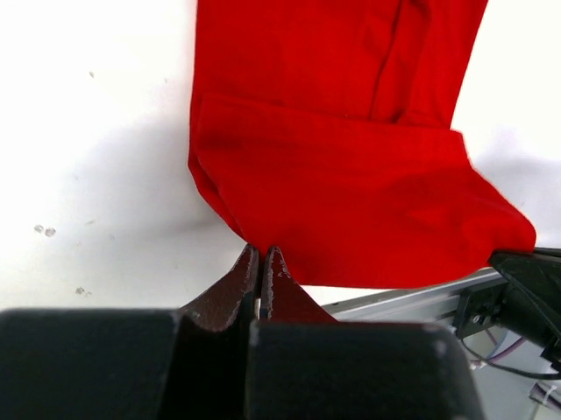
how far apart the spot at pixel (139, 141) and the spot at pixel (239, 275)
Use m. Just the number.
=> 0.120
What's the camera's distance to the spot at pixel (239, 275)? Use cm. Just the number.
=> 10.6
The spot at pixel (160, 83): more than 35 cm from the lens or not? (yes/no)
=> No.
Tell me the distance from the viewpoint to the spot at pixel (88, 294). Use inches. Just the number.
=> 7.8
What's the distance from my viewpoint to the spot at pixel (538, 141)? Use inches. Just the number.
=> 15.7
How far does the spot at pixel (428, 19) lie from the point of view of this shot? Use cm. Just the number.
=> 24.8
